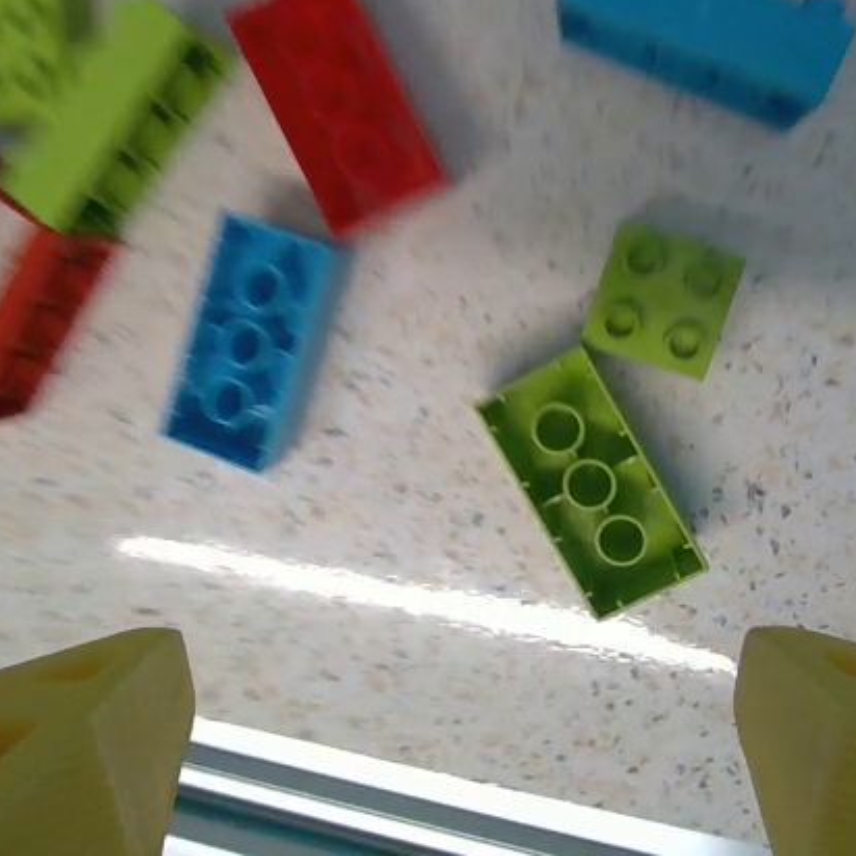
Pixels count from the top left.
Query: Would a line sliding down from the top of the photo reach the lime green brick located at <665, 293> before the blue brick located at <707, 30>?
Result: No
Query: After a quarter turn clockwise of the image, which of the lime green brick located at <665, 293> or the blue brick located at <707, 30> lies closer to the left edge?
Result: The lime green brick
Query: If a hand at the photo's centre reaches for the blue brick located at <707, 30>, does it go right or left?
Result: Right
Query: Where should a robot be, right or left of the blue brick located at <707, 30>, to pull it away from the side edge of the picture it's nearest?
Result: Left
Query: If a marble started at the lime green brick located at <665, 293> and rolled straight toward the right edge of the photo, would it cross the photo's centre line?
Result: No
